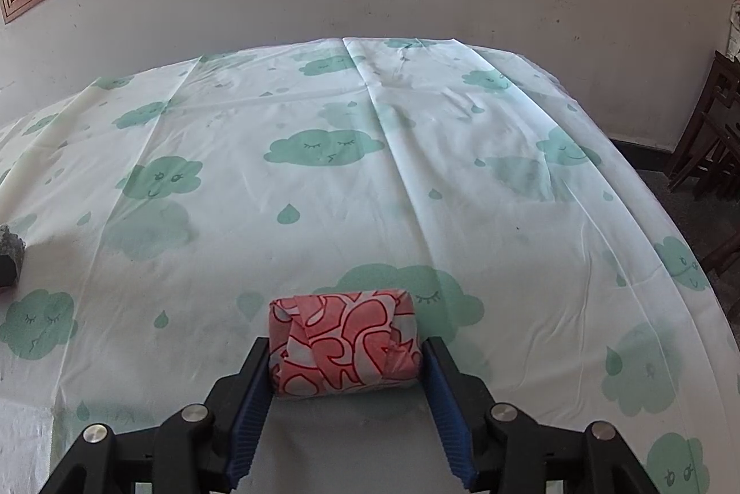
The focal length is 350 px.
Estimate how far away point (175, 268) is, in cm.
15.4
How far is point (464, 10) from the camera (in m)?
0.834
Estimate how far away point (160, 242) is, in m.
0.165
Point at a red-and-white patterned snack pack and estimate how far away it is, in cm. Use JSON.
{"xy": [344, 348], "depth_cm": 10.4}
